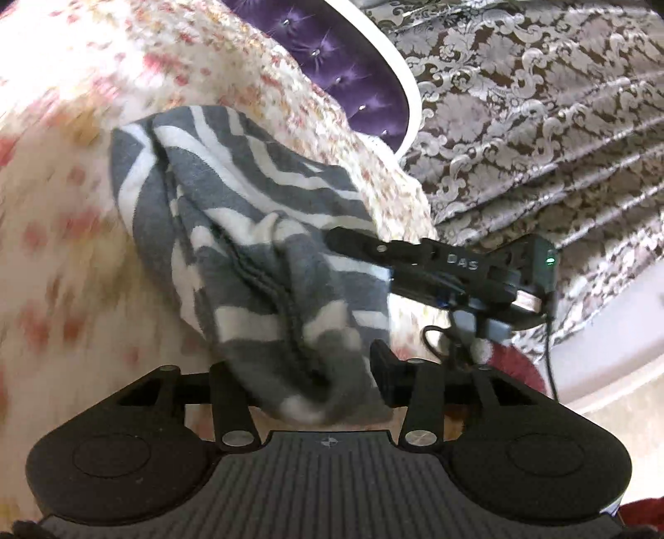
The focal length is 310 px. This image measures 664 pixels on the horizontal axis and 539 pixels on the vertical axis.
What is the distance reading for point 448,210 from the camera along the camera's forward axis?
0.896 meters

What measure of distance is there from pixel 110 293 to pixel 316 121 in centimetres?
41.1

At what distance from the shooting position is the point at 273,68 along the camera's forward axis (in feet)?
1.236

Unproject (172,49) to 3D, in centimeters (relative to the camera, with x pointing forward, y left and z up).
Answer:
(18.1, 13.0, 18.8)

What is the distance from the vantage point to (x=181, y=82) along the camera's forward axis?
0.180 meters

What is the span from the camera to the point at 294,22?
17.42 inches

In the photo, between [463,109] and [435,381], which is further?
[463,109]

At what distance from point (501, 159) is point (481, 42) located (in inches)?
14.10

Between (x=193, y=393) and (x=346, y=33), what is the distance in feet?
2.174

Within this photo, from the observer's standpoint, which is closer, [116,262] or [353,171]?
[116,262]

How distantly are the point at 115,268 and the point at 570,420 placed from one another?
170 millimetres

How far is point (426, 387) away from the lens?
0.081m

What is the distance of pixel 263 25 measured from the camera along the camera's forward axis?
17.04 inches

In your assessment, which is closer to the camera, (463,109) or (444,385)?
(444,385)

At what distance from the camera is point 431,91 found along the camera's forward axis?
0.650 metres

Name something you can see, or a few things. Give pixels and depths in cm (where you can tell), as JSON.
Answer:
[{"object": "backrest", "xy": [332, 62], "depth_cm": 52.7}, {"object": "floral cover", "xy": [62, 207]}, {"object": "damask curtain", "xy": [539, 124], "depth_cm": 64.4}, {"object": "grey-and-white striped garment", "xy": [257, 231]}]

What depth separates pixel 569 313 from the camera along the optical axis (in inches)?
27.76

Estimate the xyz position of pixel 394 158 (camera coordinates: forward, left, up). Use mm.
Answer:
(770, -176, 310)
